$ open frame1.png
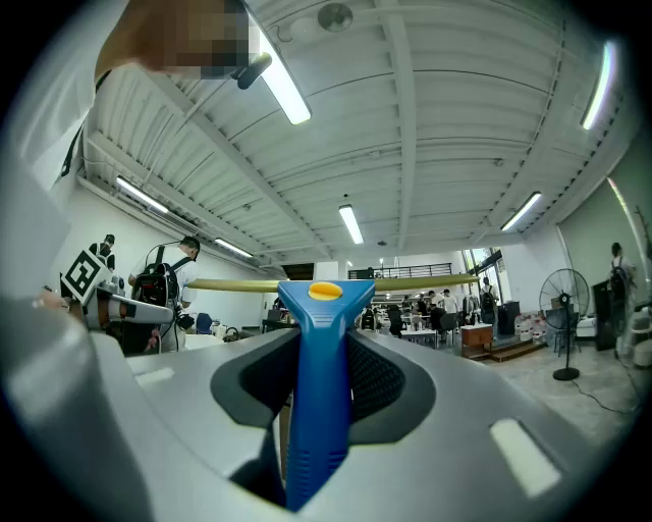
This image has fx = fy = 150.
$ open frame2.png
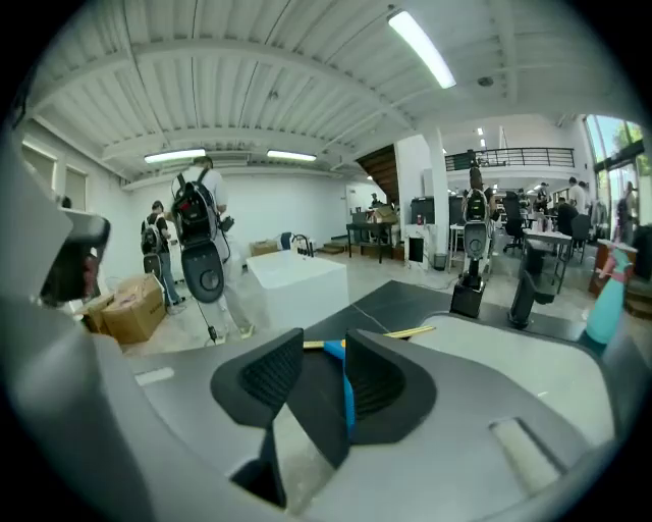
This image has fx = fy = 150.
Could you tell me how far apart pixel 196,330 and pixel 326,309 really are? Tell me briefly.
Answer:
About 1.60 metres.
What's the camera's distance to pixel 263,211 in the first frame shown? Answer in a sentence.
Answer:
It's roughly 2.80 metres from the lens.
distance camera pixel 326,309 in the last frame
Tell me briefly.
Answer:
Roughly 1.38 metres.
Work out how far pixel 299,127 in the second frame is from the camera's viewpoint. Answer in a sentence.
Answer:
The camera is 2.56 metres from pixel 299,127 in the second frame.
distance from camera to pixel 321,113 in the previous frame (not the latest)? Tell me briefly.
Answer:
1.18 metres, roughly.
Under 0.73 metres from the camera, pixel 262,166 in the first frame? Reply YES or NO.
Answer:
NO
